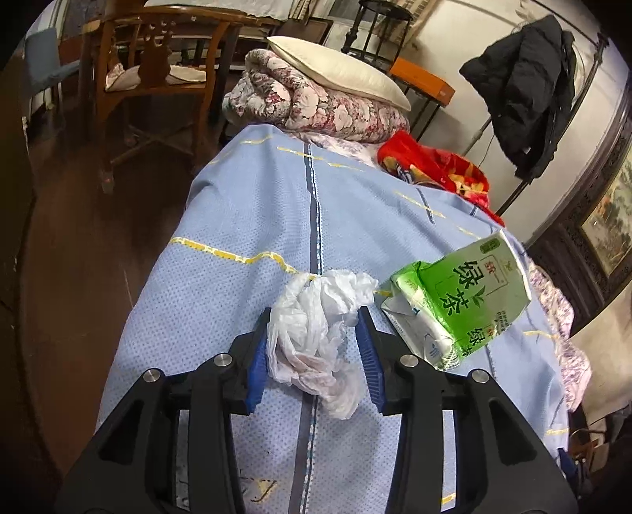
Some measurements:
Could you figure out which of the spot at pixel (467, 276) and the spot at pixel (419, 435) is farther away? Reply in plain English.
The spot at pixel (467, 276), it's more distant.
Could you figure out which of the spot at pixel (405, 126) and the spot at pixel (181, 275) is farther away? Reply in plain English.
The spot at pixel (405, 126), it's more distant.
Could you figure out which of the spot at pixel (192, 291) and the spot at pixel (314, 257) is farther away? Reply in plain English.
The spot at pixel (314, 257), it's more distant.
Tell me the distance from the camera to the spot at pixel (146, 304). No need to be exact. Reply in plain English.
It's 105 mm away.
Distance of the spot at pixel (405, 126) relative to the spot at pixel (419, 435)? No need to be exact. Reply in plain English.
Just about 1273 mm.
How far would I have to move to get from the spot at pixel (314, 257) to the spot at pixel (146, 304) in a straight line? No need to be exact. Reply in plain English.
About 111 mm apart.
